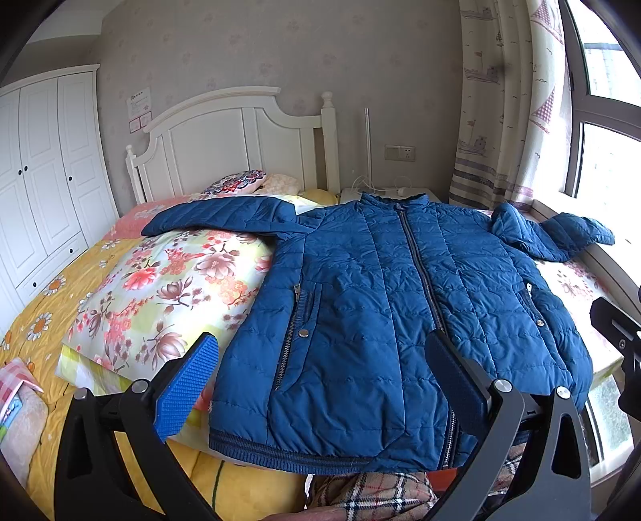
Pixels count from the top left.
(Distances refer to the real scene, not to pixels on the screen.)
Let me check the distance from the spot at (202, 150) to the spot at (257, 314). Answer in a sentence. It comes to 1.470 m.
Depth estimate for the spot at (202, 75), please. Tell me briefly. Looks like 1.096 m.
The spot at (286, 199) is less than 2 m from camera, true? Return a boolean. true
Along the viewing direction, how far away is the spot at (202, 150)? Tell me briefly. About 1.352 m from the camera.
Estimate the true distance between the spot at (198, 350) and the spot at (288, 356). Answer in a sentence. My estimate is 0.206 m.
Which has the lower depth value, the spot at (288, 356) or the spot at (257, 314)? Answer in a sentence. The spot at (288, 356) is nearer.
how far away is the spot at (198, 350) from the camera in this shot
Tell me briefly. Depth: 0.093 m.
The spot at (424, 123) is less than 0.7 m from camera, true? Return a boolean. false
